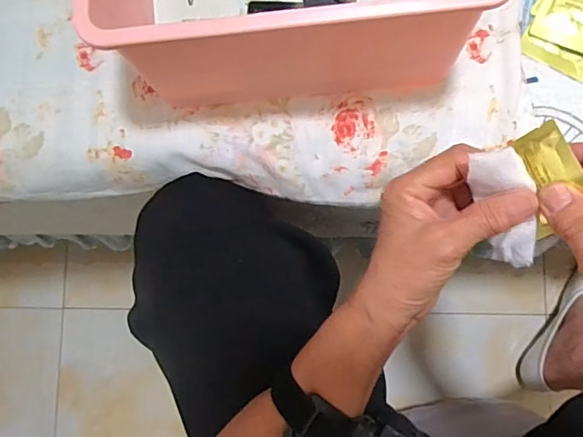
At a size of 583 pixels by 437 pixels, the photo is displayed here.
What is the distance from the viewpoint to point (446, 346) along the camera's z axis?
778 millimetres

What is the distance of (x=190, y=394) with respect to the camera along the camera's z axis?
39.0 centimetres

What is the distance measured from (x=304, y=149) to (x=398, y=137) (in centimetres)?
7.0

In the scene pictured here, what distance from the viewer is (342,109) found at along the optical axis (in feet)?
1.205

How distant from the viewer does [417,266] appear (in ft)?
0.953

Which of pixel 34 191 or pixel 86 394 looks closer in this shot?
pixel 34 191

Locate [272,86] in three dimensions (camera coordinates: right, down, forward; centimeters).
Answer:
(-1.3, -9.5, 36.0)

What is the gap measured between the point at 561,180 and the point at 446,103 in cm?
11.1

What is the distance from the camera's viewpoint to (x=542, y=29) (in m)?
0.373

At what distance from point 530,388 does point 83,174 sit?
2.253 ft

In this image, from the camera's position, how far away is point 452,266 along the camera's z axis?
28.9 centimetres

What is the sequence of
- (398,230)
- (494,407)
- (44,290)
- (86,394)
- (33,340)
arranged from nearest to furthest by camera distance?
1. (398,230)
2. (494,407)
3. (86,394)
4. (33,340)
5. (44,290)

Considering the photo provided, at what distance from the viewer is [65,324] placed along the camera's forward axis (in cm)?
83.1

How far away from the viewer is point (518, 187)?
291 mm

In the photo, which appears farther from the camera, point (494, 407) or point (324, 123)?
point (494, 407)

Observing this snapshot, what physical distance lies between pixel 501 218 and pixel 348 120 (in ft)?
0.439

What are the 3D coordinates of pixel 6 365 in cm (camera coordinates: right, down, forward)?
(-49.5, 25.7, 87.0)

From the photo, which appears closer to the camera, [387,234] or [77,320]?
[387,234]

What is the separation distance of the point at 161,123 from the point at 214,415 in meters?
0.230

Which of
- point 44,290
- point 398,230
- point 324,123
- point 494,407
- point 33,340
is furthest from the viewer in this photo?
point 44,290

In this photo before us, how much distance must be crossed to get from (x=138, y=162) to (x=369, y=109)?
6.95 inches

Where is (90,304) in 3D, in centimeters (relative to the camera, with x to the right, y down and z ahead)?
(-33.6, 14.6, 83.9)

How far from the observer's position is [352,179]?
0.373 meters
